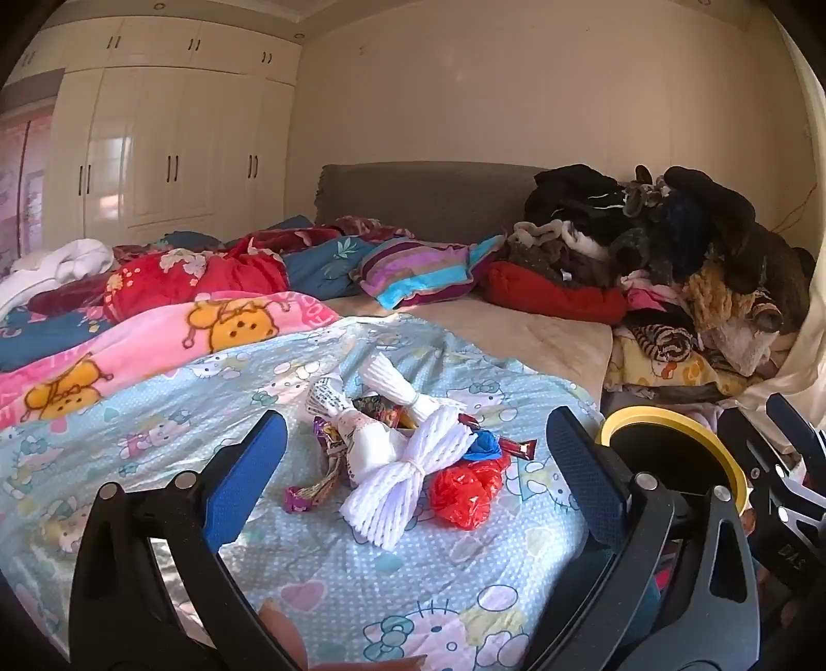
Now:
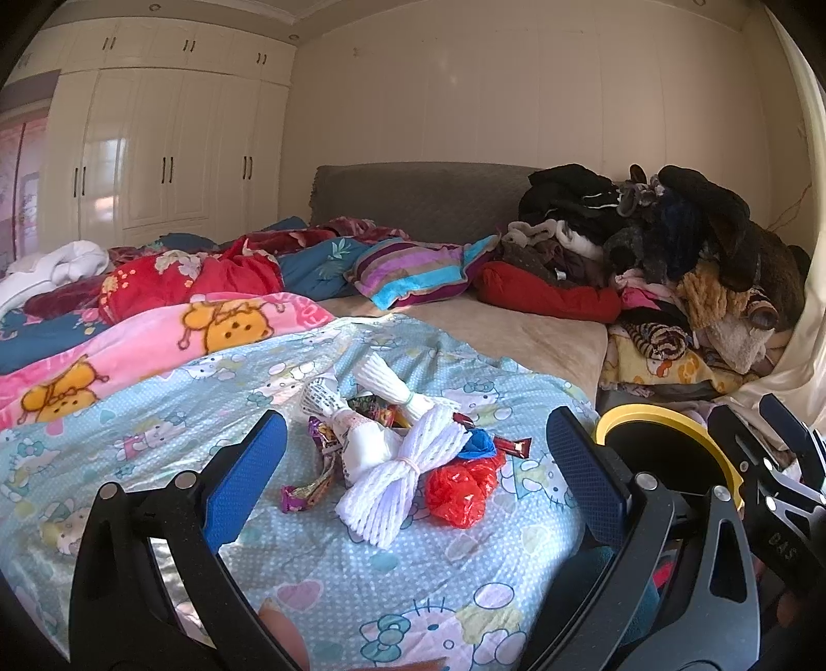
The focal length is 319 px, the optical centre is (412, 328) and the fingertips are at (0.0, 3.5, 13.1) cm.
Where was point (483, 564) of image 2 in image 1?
[488, 566]
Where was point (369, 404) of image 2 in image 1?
[374, 405]
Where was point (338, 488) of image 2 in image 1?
[342, 488]
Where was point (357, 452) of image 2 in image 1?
[362, 452]
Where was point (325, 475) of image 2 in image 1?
[330, 475]
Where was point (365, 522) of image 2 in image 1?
[369, 523]
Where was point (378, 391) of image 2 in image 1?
[384, 391]
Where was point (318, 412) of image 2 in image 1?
[323, 412]
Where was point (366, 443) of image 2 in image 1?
[371, 443]
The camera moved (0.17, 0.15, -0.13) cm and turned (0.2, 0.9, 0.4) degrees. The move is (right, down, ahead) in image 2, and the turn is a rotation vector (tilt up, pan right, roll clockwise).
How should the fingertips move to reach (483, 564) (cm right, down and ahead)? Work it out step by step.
Match in image 1: (488, 566)
Lens distortion: too large to triangulate
Estimated depth: about 21.3 cm
Right of the camera: about 6.2 cm
Down from the camera: about 20.4 cm
Offset = (right, down, depth) - fingertips = (6.2, 20.4, 21.3) - (0.0, 3.5, 13.1) = (6.2, 16.9, 8.2) cm
Between the fingers? no
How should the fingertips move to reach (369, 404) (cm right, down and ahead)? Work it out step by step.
Match in image 1: (374, 405)
Lens distortion: small
Without the rotation = (374, 405) rotated by (-0.2, -0.9, -0.4) degrees = (369, 407)
Parallax in y = 407 - 404 = 3 px, too small to triangulate
Estimated depth: about 37.3 cm
Right of the camera: about -5.2 cm
Down from the camera: about 9.2 cm
Offset = (right, down, depth) - fingertips = (-5.2, 9.2, 37.3) - (0.0, 3.5, 13.1) = (-5.2, 5.7, 24.2) cm
Between the fingers? no
